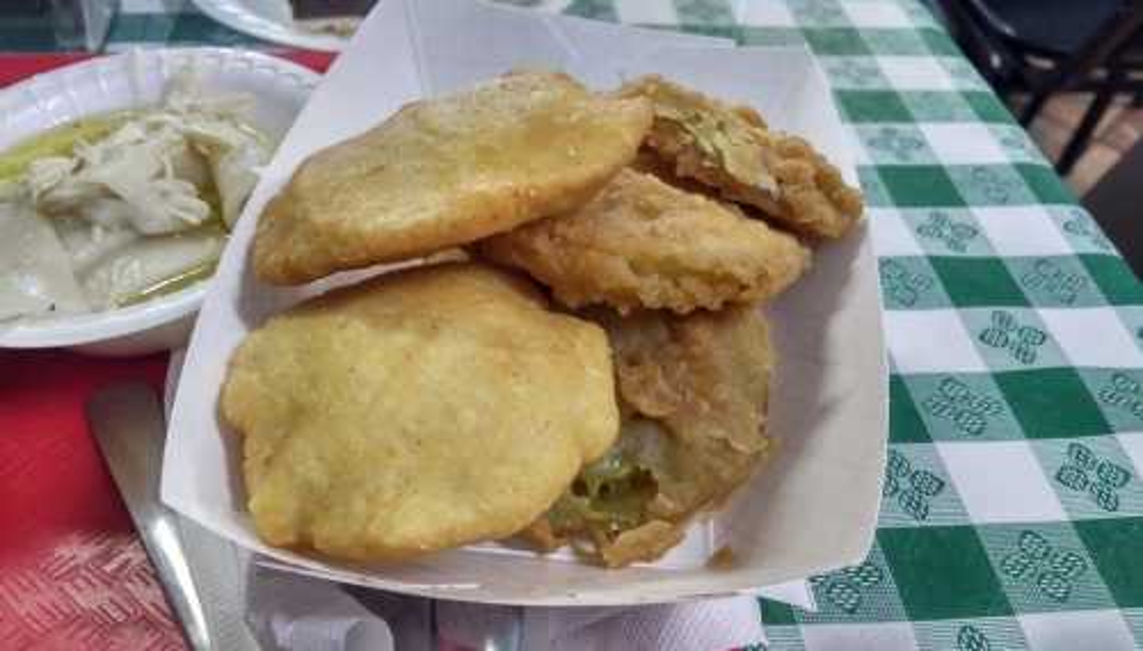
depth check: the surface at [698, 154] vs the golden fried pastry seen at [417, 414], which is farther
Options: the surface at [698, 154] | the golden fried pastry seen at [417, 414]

the surface at [698, 154]

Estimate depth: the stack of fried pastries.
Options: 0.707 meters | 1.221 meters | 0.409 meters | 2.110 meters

0.409 meters

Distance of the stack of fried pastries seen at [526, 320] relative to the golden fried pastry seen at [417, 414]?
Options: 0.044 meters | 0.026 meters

0.044 meters

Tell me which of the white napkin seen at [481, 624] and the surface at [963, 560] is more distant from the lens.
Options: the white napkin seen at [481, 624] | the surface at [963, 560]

the surface at [963, 560]

